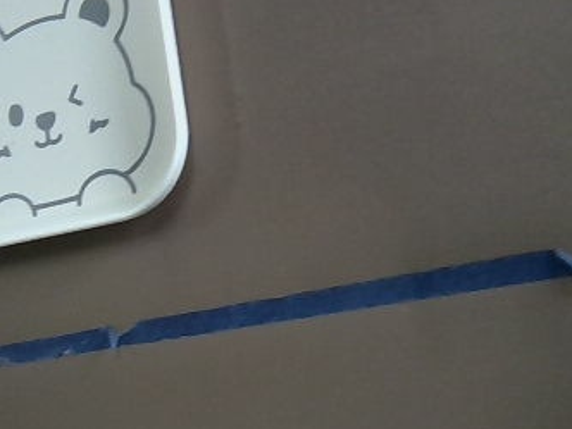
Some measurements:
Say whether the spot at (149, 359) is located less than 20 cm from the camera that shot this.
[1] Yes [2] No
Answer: 2
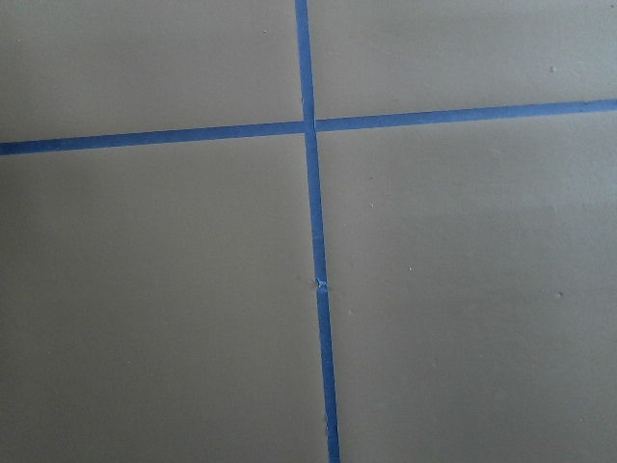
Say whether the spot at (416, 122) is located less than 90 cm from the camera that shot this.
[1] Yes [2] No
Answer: 1
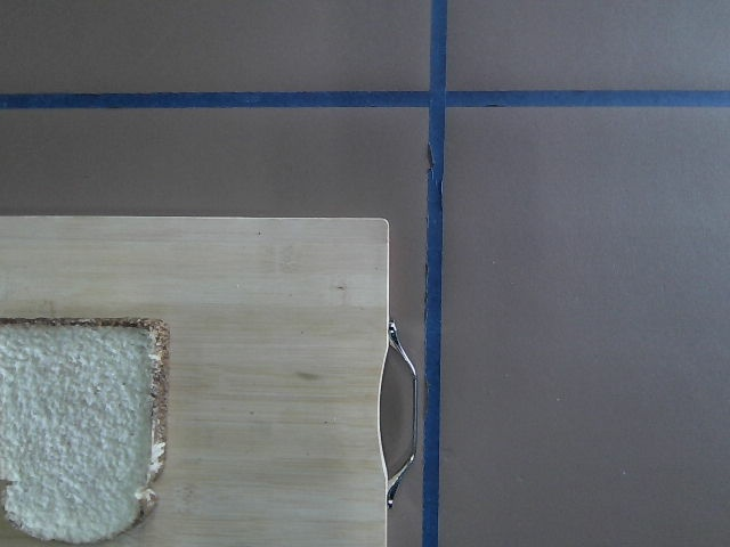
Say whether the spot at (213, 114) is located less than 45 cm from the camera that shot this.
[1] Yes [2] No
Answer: 1
